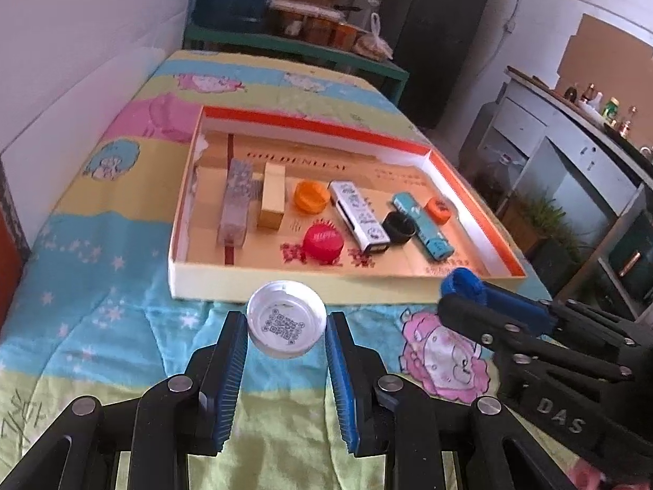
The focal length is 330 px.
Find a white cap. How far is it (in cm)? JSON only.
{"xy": [287, 320], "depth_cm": 12.3}
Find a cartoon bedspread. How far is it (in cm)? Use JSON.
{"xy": [93, 297], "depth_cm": 17.1}
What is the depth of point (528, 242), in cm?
110.6
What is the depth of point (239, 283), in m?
0.184
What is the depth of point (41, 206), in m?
0.193
